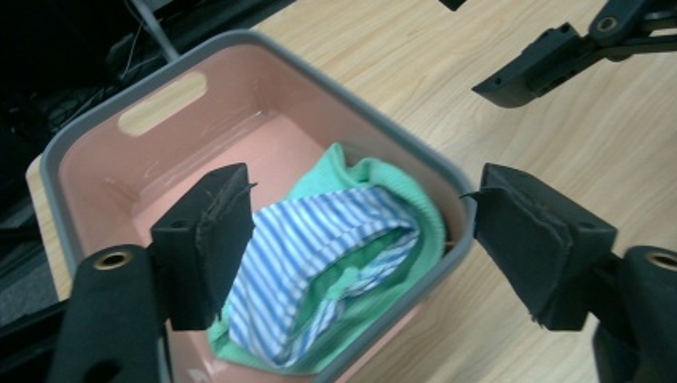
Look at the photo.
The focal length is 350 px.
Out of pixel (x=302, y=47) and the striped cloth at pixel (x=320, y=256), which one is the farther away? Pixel (x=302, y=47).
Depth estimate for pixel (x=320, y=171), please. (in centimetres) 27.1 centimetres.
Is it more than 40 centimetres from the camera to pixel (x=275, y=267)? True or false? False.
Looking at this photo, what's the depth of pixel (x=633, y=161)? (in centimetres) 26.2 centimetres.
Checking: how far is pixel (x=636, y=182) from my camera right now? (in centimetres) 25.3 centimetres.
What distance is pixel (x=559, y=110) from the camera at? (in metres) 0.301 metres.
